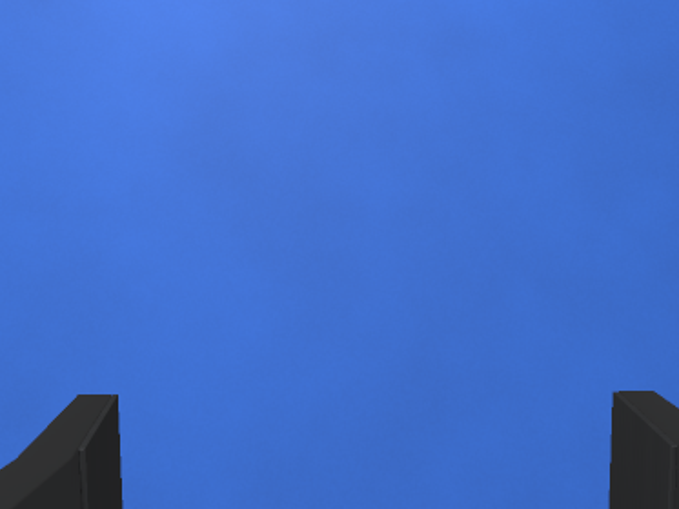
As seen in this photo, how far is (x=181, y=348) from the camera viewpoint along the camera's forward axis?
16.3 centimetres

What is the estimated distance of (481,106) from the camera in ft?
0.576

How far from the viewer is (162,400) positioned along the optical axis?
0.529 feet

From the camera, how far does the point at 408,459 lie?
0.538ft
